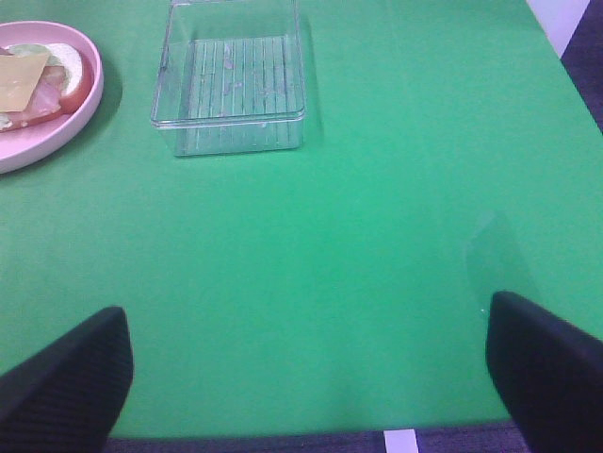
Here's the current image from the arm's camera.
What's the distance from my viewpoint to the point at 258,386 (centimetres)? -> Looks like 32.0 centimetres.
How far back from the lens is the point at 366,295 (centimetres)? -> It's roughly 35.5 centimetres from the lens.
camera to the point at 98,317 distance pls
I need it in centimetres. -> 10.8 centimetres, roughly.
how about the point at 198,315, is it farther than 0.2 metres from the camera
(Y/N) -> Y.
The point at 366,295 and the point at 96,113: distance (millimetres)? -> 315 millimetres
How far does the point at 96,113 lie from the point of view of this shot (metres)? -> I'd say 0.464 metres.
